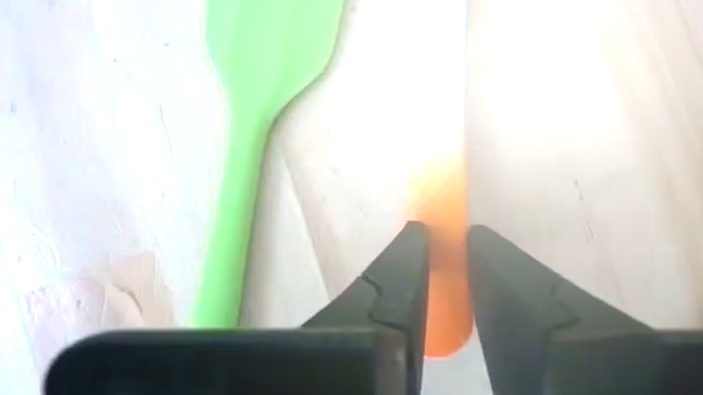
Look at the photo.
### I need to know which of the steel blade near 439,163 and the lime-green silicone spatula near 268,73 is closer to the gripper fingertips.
steel blade

